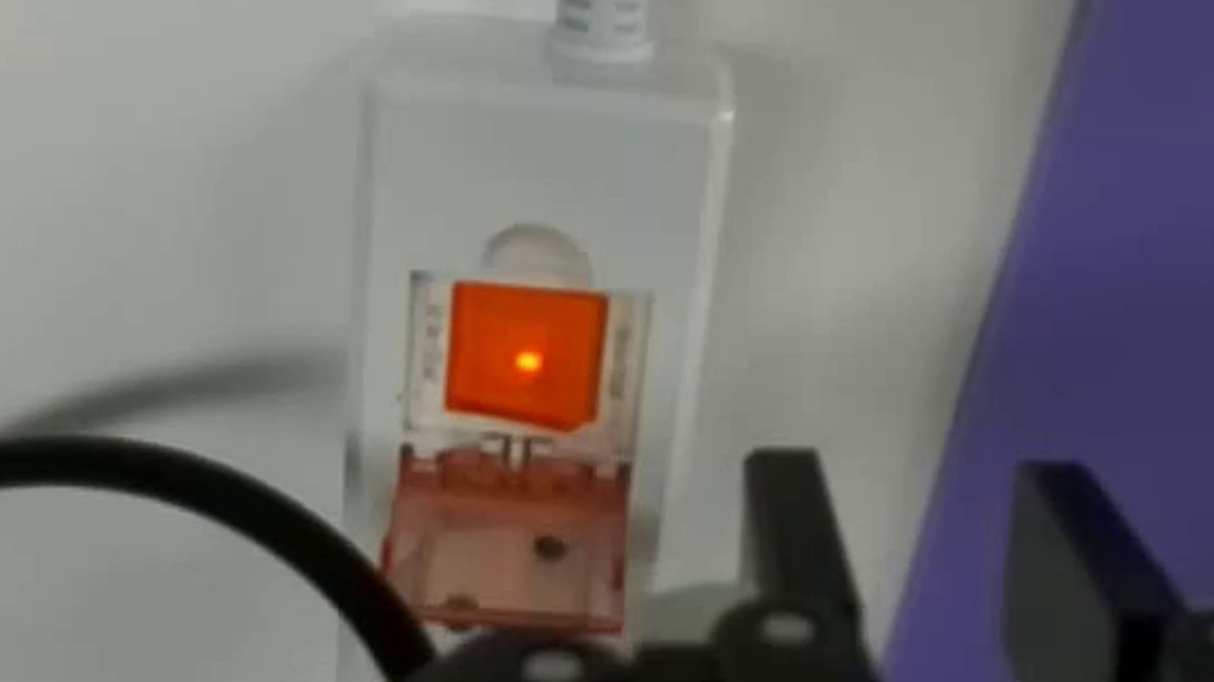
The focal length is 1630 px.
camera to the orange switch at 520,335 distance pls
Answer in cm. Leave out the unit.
23
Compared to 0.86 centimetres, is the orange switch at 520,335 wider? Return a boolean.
true
